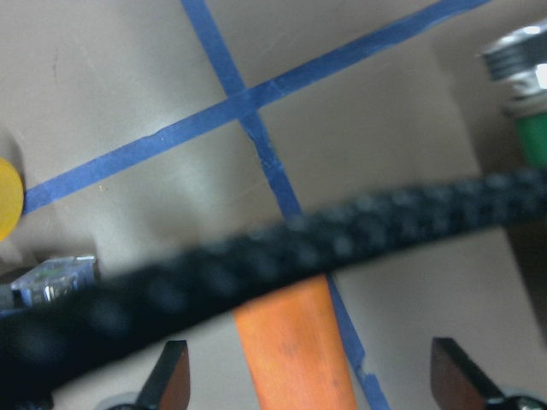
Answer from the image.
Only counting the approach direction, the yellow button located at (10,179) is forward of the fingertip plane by 2.6 centimeters.
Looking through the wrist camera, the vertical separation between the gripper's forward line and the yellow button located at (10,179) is 6.7 centimeters up.
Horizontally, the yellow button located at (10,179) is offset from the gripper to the left.
